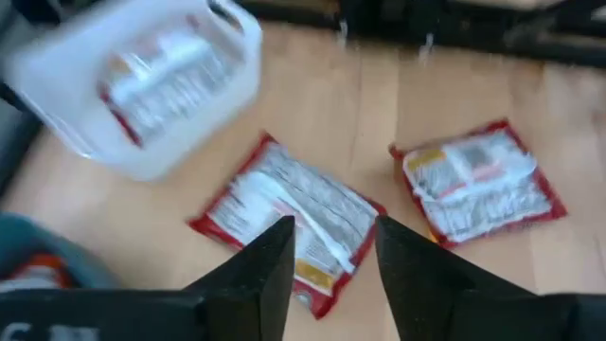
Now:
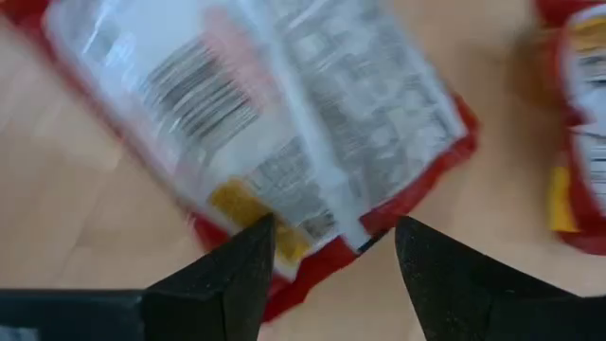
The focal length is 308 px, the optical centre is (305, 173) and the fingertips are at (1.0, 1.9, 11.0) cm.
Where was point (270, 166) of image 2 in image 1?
[309, 249]
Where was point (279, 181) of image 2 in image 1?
[314, 254]
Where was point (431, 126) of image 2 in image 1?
[362, 215]
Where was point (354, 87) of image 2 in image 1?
[329, 211]
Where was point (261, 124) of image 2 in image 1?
[302, 235]
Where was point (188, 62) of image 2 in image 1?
[270, 220]
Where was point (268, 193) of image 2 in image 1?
[309, 263]
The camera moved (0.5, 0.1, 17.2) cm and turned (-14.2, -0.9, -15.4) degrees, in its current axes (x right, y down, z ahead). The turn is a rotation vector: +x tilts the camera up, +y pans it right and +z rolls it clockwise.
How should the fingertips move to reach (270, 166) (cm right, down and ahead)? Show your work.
In image 1: (309, 249)
Lens distortion: small, but the shift is too small to rely on once the turn is undone
Estimated depth ≈ 9.8 cm
Right of the camera = (x - centre x) · depth / focal length = (270 - 305) · 9.8 / 308 = -1.1 cm
Down from the camera = (y - centre y) · depth / focal length = (166 - 173) · 9.8 / 308 = -0.2 cm
Offset = (right, down, depth) - fingertips = (-1.1, -0.2, 9.8) - (1.0, 1.9, 11.0) = (-2.1, -2.1, -1.2) cm
Between the fingers? no
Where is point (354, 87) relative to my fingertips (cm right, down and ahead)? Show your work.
In image 1: (329, 211)
Lens distortion: small
Corrected for the turn = (329, 211) rotated by (14.2, 0.9, 15.4) degrees = (333, 141)
Shift in y = 141 - 87 = 54 px
Pixels from centre = 141 - 173 = -32 px
Depth = (focal length · move down - pixels from centre · move ahead) / shift = (308 · 0.1 - (-32) · 17.2) / 54 = (30.8 - (-550.4)) / 54 = 581.2 / 54 = 10.8 cm
Right of the camera = (x - centre x) · depth / focal length = (354 - 305) · 10.8 / 308 = 1.7 cm
Down from the camera = (y - centre y) · depth / focal length = (87 - 173) · 10.8 / 308 = -3.0 cm
Offset = (right, down, depth) - fingertips = (1.7, -3.0, 10.8) - (1.0, 1.9, 11.0) = (0.7, -4.9, -0.2) cm
Between the fingers? no
